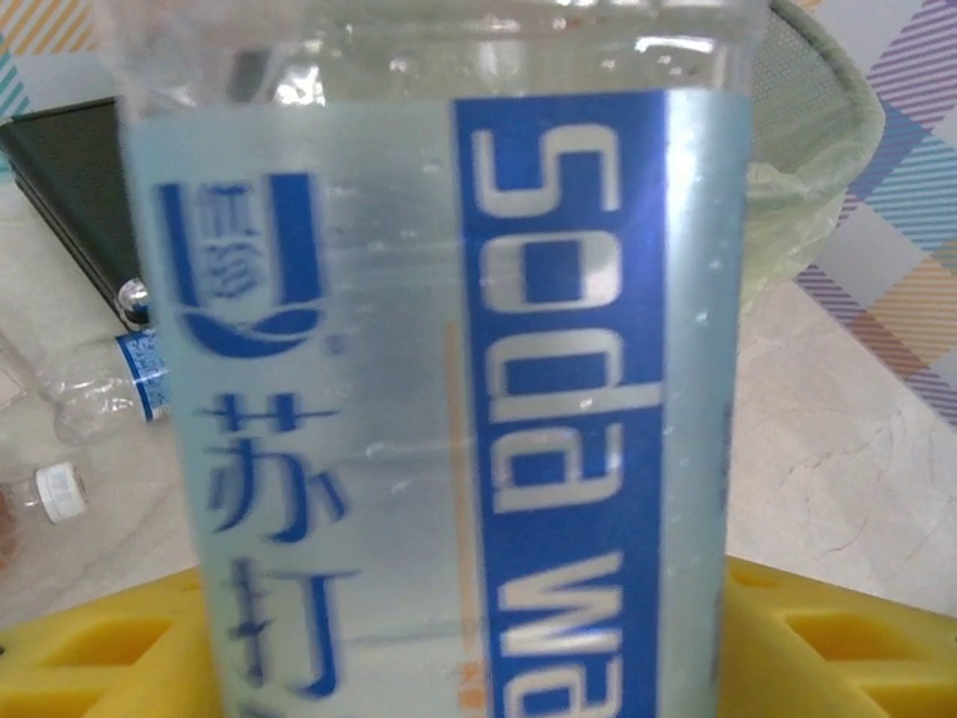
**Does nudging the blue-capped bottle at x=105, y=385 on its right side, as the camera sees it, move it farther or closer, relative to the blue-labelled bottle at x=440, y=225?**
Farther

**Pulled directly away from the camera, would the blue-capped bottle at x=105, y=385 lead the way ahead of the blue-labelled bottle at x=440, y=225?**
Yes

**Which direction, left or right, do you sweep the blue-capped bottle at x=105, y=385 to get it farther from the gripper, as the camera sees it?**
Left

